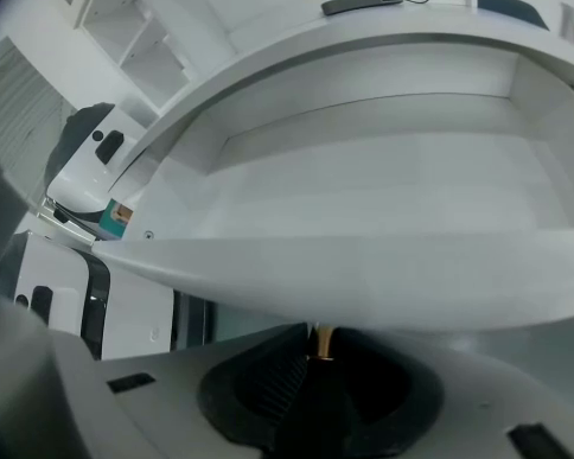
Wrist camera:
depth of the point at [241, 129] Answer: 12.9 inches
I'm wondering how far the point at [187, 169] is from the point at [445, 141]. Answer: 14.4 inches
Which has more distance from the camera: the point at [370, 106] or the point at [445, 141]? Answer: The point at [370, 106]
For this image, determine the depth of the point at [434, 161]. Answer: 4.7 inches
